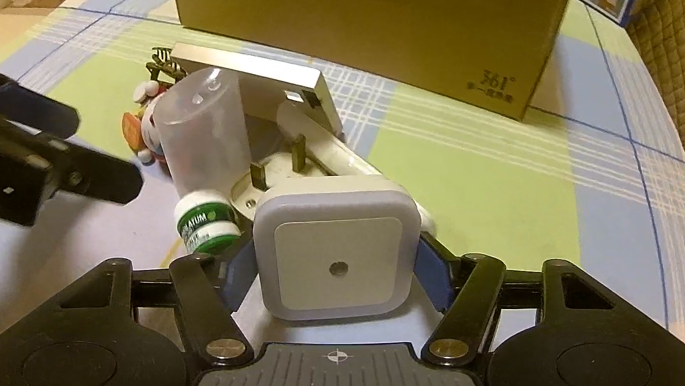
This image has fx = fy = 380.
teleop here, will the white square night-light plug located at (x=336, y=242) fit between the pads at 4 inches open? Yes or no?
yes
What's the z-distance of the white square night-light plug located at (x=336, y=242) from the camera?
approximately 125 millimeters
